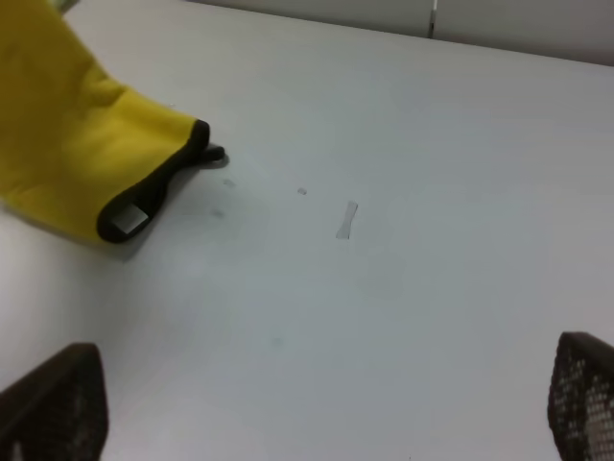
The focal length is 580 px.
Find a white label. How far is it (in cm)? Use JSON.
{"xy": [127, 220], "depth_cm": 47.0}
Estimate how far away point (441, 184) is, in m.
0.496
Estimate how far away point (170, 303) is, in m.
0.427
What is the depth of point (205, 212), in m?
0.485
